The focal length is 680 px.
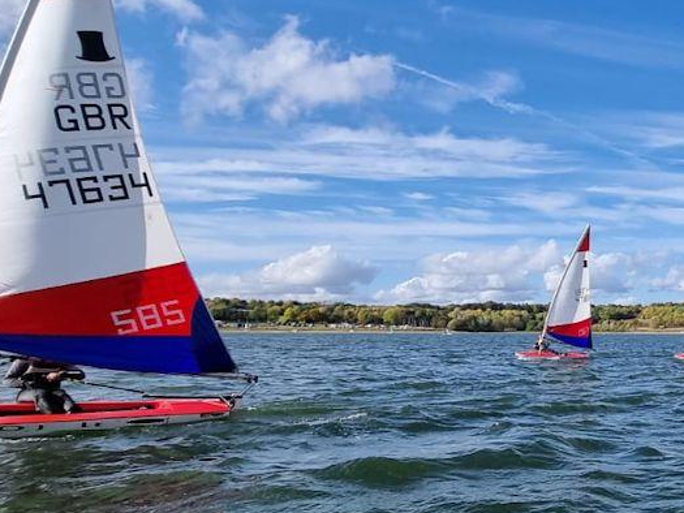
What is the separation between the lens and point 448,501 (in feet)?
35.7

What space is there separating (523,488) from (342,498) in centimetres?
321

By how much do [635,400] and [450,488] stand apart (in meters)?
16.1

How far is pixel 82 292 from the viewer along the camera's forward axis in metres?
14.9

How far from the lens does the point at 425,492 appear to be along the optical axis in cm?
1151

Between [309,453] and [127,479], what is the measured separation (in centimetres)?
388

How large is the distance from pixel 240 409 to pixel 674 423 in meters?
13.1

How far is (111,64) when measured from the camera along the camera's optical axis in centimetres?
1531

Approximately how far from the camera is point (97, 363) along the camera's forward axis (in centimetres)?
1508

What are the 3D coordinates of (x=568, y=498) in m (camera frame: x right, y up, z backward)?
(3.78, -4.04, -10.99)

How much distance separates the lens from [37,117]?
47.2 ft

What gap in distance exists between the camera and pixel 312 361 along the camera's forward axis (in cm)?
5304

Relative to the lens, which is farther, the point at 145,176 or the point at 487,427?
the point at 487,427

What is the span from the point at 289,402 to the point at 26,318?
10725mm

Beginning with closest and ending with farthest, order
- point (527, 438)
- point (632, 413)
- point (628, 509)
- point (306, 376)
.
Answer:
point (628, 509) < point (527, 438) < point (632, 413) < point (306, 376)

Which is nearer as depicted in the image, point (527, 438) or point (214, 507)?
point (214, 507)

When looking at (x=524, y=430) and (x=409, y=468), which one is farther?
(x=524, y=430)

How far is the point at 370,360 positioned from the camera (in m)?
55.4

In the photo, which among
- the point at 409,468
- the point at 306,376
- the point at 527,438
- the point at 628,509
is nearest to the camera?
the point at 628,509

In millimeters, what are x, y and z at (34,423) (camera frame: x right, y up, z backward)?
(-6930, -3814, -15956)

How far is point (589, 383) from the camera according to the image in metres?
31.5

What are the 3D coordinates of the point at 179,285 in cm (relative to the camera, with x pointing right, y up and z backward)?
(-363, -68, -1568)

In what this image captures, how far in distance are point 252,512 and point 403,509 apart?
7.70ft
